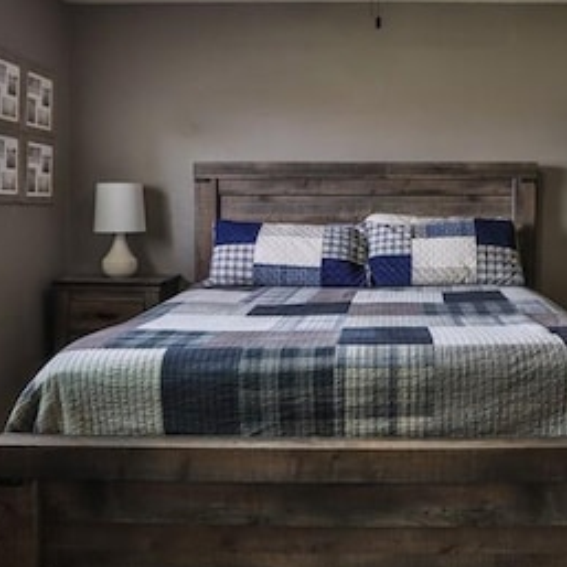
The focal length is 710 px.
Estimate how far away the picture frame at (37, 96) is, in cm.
368.9
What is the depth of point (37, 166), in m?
3.717
